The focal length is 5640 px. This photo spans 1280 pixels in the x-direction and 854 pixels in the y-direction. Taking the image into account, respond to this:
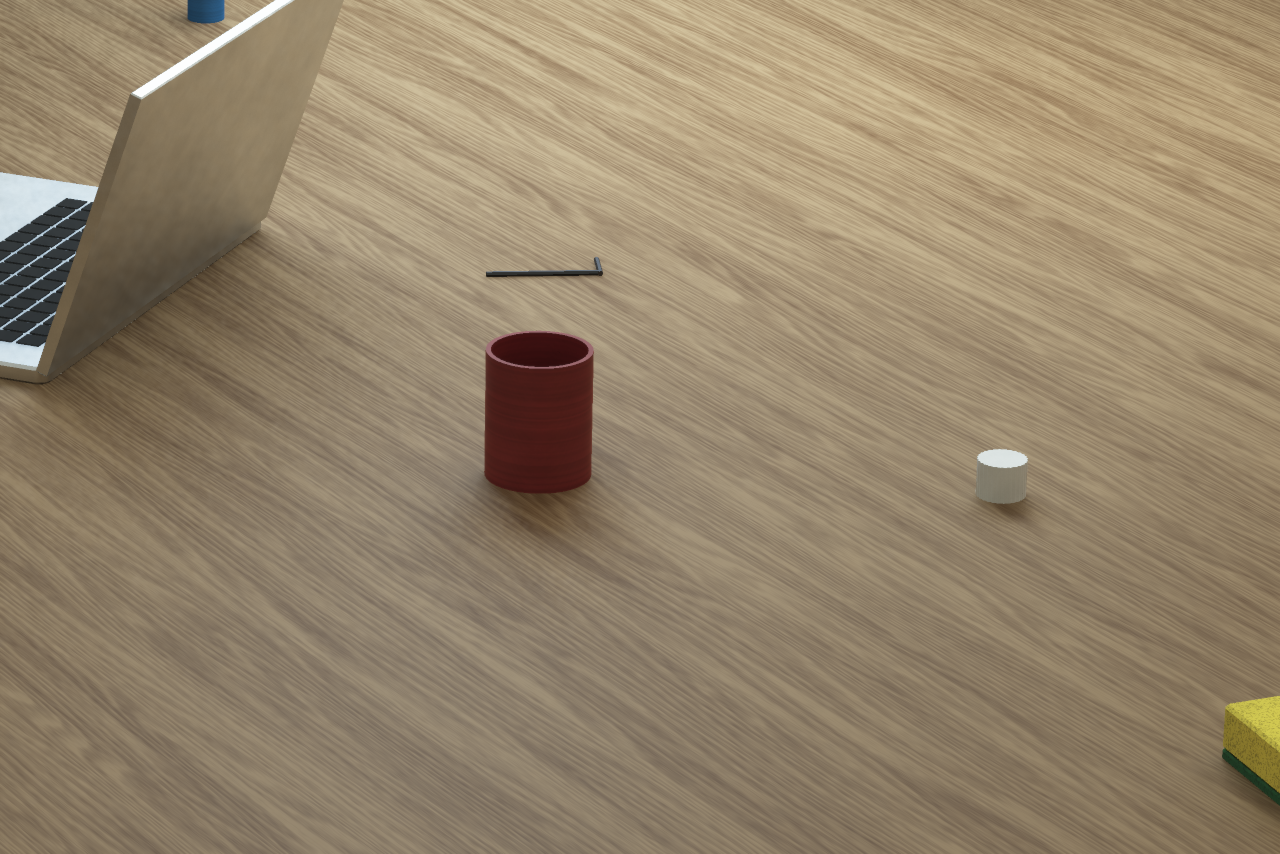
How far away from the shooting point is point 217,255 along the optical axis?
12.347 ft

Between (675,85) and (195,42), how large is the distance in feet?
1.204

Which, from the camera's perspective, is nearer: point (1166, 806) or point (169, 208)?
point (1166, 806)

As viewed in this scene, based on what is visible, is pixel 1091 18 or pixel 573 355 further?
pixel 1091 18

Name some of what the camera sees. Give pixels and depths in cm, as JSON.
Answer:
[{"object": "cap", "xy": [1001, 476], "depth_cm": 339.1}, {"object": "hex key", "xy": [549, 272], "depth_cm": 375.3}]

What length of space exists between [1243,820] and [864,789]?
0.662ft

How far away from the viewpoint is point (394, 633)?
3.195 m

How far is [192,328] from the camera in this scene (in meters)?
3.647

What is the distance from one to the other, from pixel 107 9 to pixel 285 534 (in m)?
1.051

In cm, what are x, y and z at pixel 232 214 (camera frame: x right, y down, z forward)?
(-27.1, -14.1, 375.0)

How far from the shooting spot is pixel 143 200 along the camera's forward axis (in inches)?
139.82

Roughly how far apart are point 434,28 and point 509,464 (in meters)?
0.928

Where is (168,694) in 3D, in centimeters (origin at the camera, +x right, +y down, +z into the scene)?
(-26.0, 14.7, 311.1)

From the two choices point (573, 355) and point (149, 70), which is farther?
point (149, 70)

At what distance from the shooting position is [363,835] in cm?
294.9

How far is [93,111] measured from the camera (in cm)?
405.8

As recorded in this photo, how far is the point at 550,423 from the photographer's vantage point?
338.0cm

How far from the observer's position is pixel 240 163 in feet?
12.174
